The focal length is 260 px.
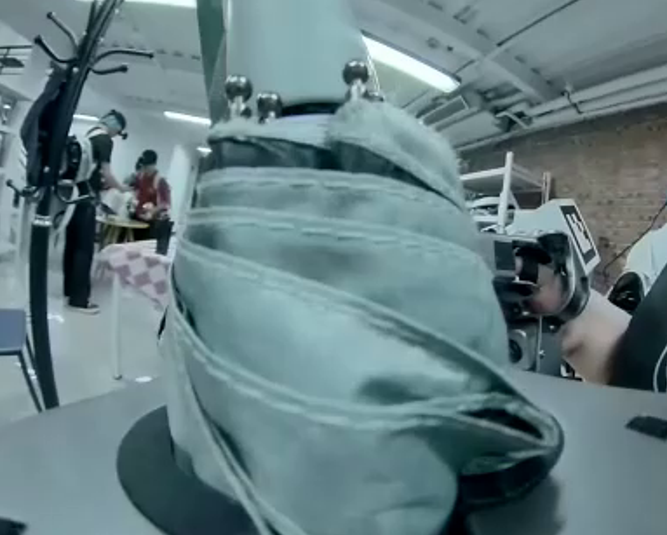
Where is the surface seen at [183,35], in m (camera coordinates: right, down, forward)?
(-1.725, -2.500, 2.007)

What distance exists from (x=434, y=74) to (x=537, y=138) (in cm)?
144.8

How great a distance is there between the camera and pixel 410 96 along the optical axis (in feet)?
8.976

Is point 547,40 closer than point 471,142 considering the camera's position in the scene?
Yes

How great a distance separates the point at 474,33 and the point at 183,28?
290.3 cm

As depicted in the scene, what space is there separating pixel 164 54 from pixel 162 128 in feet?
6.039

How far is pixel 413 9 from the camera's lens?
129.2cm

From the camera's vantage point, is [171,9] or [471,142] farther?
[471,142]

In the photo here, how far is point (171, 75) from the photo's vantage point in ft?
9.197

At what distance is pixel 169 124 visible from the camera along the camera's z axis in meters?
3.964

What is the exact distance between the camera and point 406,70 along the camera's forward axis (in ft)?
5.754

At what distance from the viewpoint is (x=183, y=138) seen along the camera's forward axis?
4.157 meters

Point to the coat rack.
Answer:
(42, 264)

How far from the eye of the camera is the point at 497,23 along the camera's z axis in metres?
1.271

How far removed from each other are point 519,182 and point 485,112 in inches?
36.26

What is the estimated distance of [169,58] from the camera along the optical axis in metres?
2.417

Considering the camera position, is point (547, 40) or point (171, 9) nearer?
point (547, 40)

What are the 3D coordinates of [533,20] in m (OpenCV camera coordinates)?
(1.481, -1.744, 1.092)
